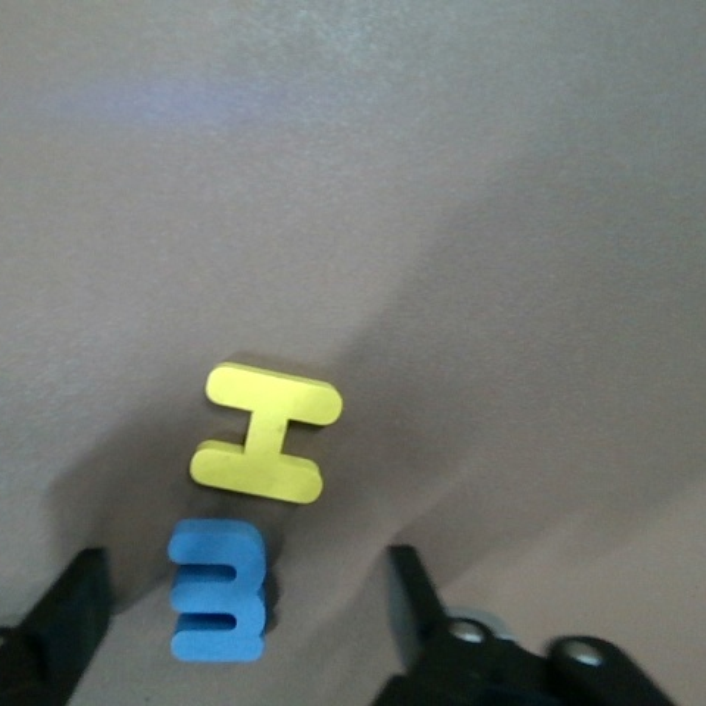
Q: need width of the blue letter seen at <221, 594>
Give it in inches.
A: I'd say 1 inch.
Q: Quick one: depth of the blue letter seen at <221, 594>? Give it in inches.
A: Close to 6 inches.
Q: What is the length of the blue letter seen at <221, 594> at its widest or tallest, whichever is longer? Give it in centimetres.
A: I'd say 4 centimetres.
